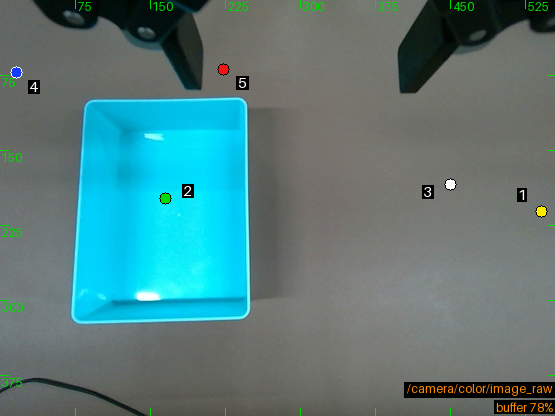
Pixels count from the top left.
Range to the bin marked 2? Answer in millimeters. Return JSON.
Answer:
{"result_mm": 574}
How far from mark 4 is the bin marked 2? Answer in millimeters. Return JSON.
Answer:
{"result_mm": 361}
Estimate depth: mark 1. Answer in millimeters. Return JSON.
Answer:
{"result_mm": 594}
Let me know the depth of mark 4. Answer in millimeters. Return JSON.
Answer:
{"result_mm": 599}
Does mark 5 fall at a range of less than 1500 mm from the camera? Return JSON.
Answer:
{"result": true}
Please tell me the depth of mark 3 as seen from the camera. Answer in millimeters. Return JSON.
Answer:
{"result_mm": 596}
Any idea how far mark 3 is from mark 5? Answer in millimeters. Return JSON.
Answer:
{"result_mm": 460}
